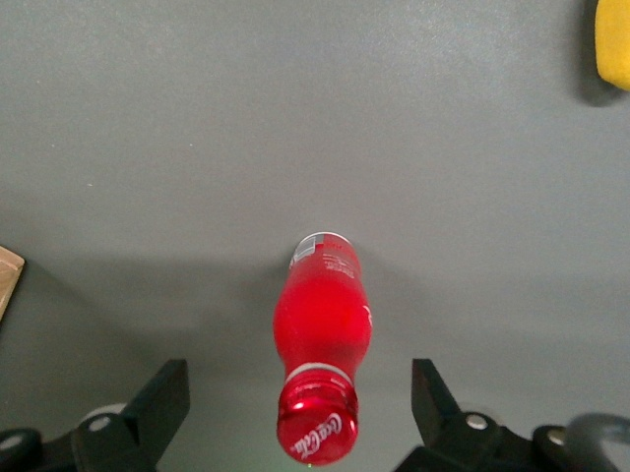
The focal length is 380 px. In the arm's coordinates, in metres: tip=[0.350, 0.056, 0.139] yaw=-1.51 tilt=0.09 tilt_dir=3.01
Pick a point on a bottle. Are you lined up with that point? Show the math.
Bottle: at (322, 319)
Spot straight below the gripper: (295, 366)
Error right in the picture ~ 0.011 m
Error up in the picture ~ 0.012 m
Picture right, in the arm's axes = (cos(yaw), sin(yaw)) = (cos(-1.51), sin(-1.51)) = (0.061, -0.998)
Picture up, in the arm's axes = (-sin(yaw), cos(yaw)) = (0.998, 0.061)
Move = error right * picture right + error up * picture up = 0.011 * (0.061, -0.998) + 0.012 * (0.998, 0.061) = (0.013, -0.010) m
New position = tip + move = (0.350, 0.056) + (0.013, -0.010) = (0.363, 0.046) m
Distance to move = sqrt(0.013**2 + (-0.010)**2) = 0.016 m
Lined up (within 0.02 m)? 0.016 < 0.02, so yes
